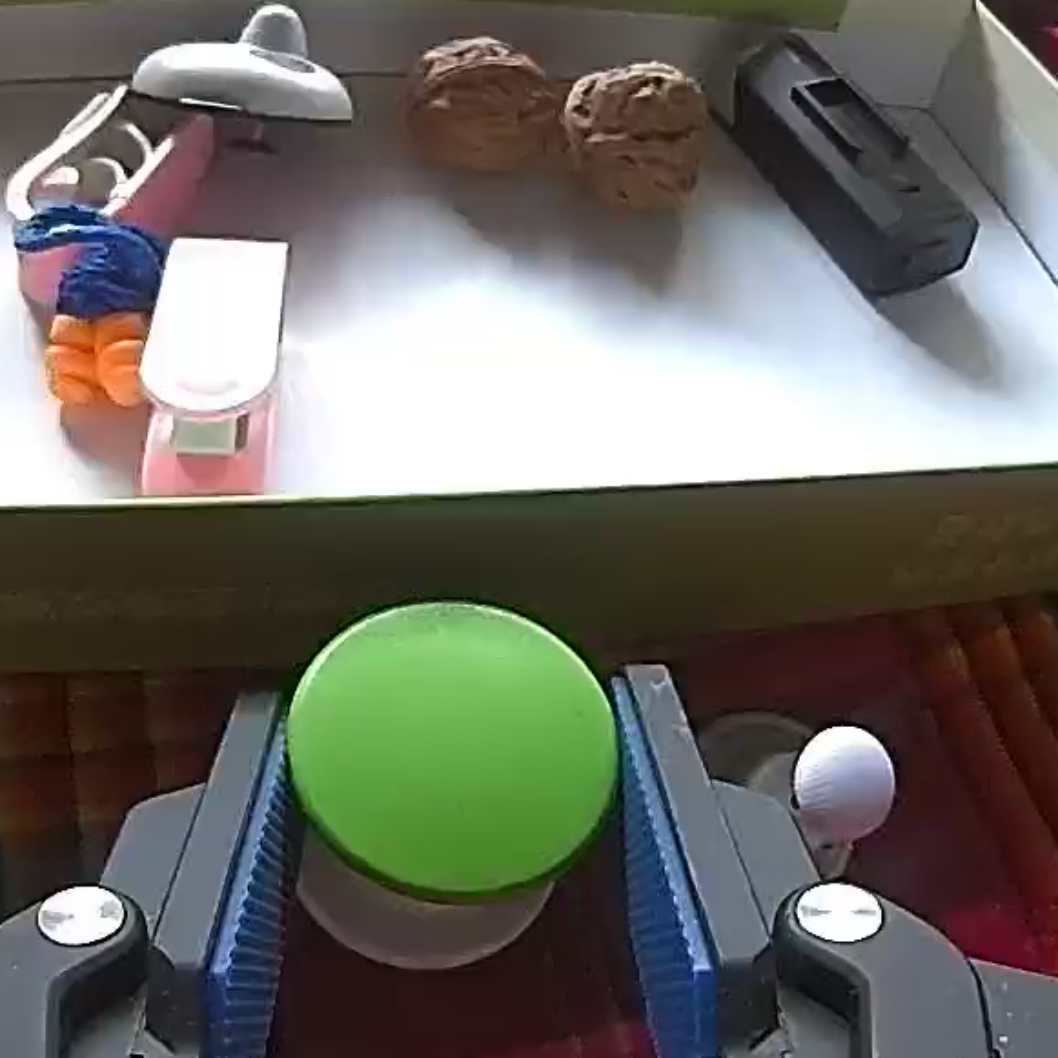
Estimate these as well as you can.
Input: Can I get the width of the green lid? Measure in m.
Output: It measures about 0.031 meters.
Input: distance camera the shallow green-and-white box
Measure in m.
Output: 0.179 meters from the camera.
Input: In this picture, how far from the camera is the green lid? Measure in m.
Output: Maybe 0.104 meters.
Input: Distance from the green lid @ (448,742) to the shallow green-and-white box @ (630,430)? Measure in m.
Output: ~0.086 meters
